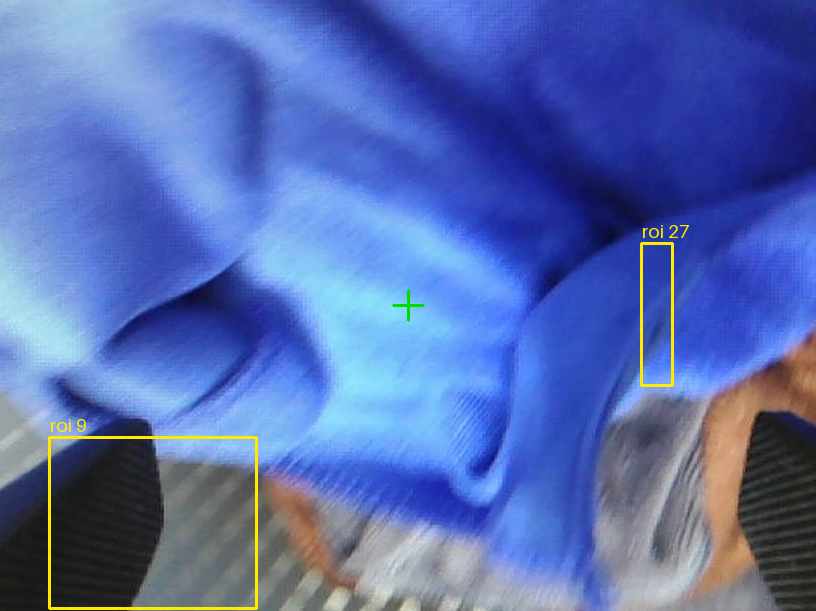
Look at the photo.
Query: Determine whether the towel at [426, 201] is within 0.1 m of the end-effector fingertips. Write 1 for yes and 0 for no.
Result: 1
